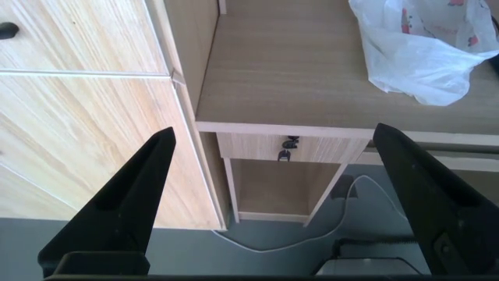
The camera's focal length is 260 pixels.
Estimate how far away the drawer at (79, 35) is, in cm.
29.4
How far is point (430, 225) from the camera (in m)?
0.088
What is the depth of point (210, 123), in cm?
42.9
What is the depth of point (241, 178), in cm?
99.8
